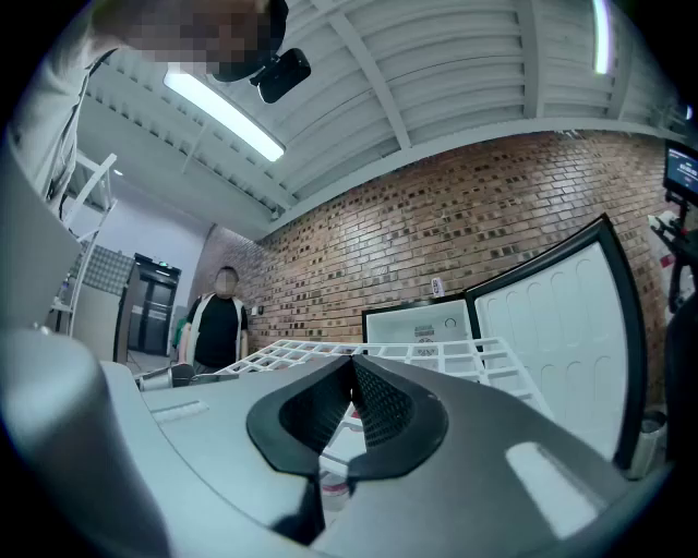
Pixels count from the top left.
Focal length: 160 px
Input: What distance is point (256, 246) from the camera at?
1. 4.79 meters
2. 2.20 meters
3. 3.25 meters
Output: 2
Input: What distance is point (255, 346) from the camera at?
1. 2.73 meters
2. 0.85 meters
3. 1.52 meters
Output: 3
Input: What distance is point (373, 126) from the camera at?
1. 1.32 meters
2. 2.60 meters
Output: 1
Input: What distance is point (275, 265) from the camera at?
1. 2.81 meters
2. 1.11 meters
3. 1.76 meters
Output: 3
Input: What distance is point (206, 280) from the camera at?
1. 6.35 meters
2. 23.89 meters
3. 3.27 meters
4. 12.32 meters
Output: 3
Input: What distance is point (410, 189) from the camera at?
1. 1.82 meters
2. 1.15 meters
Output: 2
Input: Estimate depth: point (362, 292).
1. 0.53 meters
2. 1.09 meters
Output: 2
